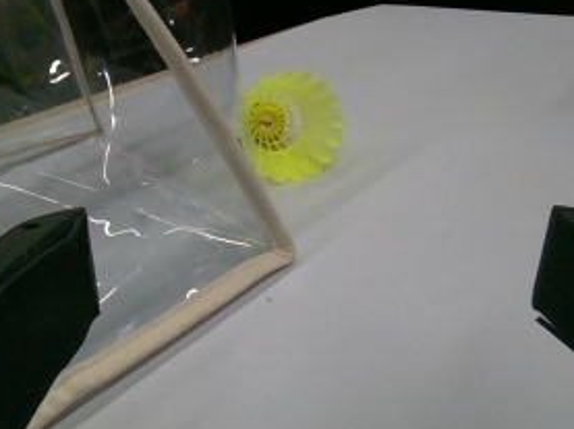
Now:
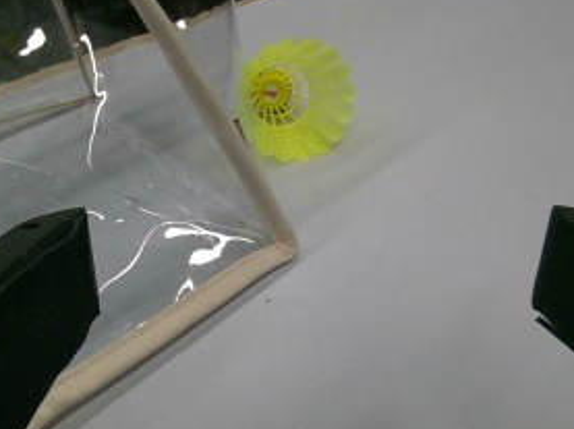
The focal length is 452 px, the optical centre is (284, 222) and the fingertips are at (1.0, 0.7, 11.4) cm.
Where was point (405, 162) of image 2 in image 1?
[392, 180]
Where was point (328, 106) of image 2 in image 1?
[319, 132]
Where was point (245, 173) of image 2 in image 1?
[246, 183]
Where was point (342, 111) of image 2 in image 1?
[331, 135]
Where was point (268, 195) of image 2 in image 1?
[267, 205]
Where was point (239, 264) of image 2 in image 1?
[240, 268]
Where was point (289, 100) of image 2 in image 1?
[282, 129]
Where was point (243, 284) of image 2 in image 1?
[245, 286]
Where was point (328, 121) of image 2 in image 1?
[319, 145]
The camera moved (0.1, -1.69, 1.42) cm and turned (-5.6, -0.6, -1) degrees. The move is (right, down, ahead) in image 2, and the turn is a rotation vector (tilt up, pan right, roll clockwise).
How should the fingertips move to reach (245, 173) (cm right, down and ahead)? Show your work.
Same point in image 1: (246, 183)
Lens distortion: small
Corrected for the turn = (246, 183) rotated by (5.6, 0.6, 1) degrees = (251, 137)
Parallax in y = 137 - 173 = -36 px
Pixels from centre = 137 - 222 = -85 px
Depth = (focal length · move down - pixels from centre · move ahead) / parallax = (452 · (-1.69) - (-85) · 1.42) / (-36) = (-763.88 - (-120.7)) / (-36) = -643.18 / (-36) = 17.9 cm
Right of the camera = (x - centre x) · depth / focal length = (245 - 284) · 17.9 / 452 = -1.5 cm
Down from the camera = (y - centre y) · depth / focal length = (173 - 222) · 17.9 / 452 = -1.9 cm
Offset = (right, down, depth) - fingertips = (-1.5, -1.9, 17.9) - (1.0, 0.7, 11.4) = (-2.5, -2.6, 6.5) cm
Would the fingertips close on that exact spot? no
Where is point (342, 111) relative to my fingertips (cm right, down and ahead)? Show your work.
Same point in image 1: (331, 135)
Lens distortion: small
Corrected for the turn = (331, 135) rotated by (5.6, 0.6, 1) degrees = (339, 89)
Parallax in y = 89 - 111 = -22 px
Pixels from centre = 89 - 222 = -133 px
Depth = (focal length · move down - pixels from centre · move ahead) / parallax = (452 · (-1.69) - (-133) · 1.42) / (-22) = (-763.88 - (-188.86)) / (-22) = -575.02 / (-22) = 26.1 cm
Right of the camera = (x - centre x) · depth / focal length = (342 - 284) · 26.1 / 452 = 3.3 cm
Down from the camera = (y - centre y) · depth / focal length = (111 - 222) · 26.1 / 452 = -6.4 cm
Offset = (right, down, depth) - fingertips = (3.3, -6.4, 26.1) - (1.0, 0.7, 11.4) = (2.3, -7.1, 14.7) cm
Would the fingertips close on that exact spot? no
